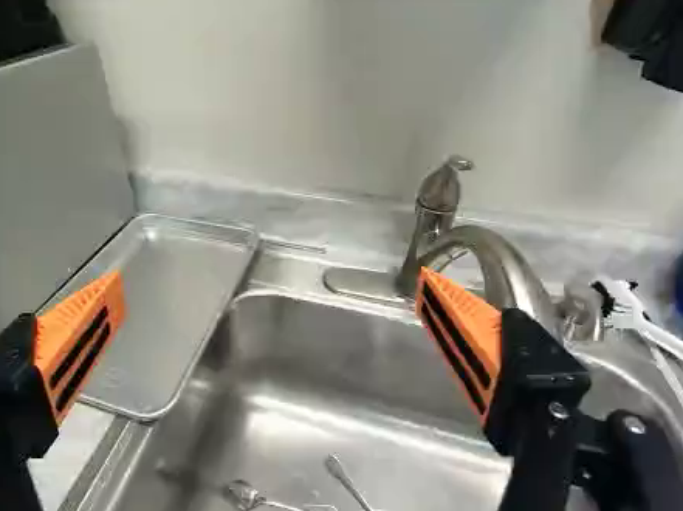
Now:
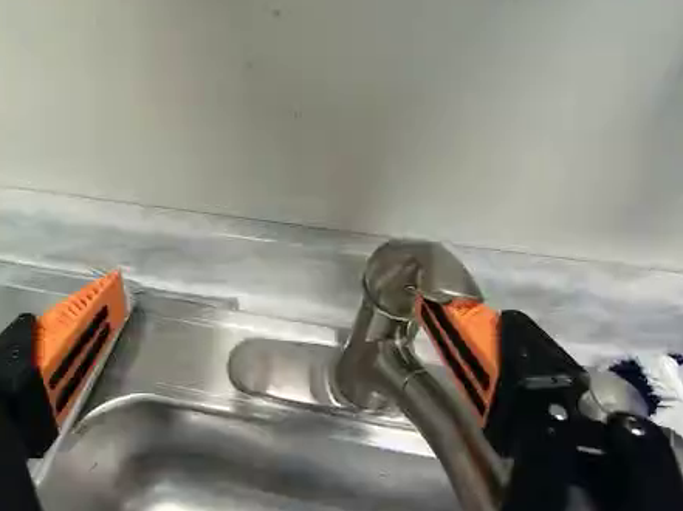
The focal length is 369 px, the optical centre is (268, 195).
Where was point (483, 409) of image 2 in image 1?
on the gripper
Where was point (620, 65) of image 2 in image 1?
[554, 88]
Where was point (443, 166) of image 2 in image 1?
[463, 149]
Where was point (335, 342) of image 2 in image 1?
[390, 270]
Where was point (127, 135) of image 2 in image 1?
[272, 130]
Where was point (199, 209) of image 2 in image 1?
[304, 183]
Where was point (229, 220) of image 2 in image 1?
[324, 190]
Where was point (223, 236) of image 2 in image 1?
[321, 198]
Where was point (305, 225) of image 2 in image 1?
[374, 194]
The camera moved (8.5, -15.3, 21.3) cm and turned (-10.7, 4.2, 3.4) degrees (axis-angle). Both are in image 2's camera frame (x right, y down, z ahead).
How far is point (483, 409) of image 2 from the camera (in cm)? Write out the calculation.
In image 1: it moves with the camera, so can't triangulate
Depth by eye ≈ 12.4 cm
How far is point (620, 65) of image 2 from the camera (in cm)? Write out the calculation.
In image 1: (554, 88)
Lens distortion: too large to triangulate
Depth by eye ≈ 23.1 cm
